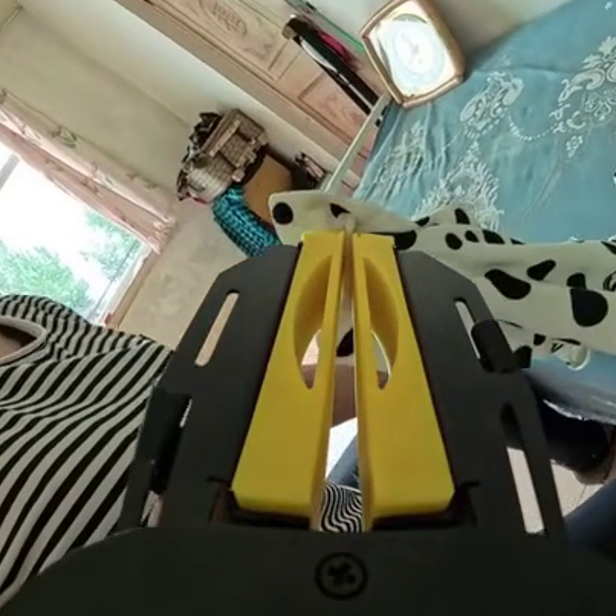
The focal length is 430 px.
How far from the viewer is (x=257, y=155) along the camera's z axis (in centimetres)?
252.5

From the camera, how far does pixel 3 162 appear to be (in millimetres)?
2947

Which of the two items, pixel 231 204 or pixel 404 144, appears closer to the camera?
pixel 404 144

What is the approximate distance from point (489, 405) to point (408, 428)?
1.6 centimetres

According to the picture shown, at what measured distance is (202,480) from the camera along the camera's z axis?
6.6cm

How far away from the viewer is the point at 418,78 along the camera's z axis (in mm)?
1248

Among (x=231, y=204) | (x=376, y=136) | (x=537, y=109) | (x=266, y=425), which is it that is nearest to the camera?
(x=266, y=425)

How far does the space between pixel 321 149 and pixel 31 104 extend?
91.94 inches

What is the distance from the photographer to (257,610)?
0.047 meters

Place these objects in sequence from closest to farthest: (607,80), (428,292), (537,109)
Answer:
1. (428,292)
2. (607,80)
3. (537,109)

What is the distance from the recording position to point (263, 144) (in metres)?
2.457

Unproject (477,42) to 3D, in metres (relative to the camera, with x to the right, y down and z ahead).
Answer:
(0.524, -0.810, 1.094)

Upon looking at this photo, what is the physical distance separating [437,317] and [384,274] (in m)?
0.019

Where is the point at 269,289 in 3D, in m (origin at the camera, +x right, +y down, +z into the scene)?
(-0.009, -0.004, 0.097)

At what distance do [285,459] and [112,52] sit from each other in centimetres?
336.2

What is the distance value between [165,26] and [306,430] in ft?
8.405

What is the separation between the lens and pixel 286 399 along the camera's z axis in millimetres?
77

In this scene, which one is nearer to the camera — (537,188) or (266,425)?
(266,425)

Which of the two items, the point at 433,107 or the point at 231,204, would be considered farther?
the point at 231,204

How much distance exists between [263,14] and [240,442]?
1885mm

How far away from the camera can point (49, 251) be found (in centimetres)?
311.6

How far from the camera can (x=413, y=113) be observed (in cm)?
129.2

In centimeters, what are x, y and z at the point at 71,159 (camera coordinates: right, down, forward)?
(-174.9, -102.5, 274.8)
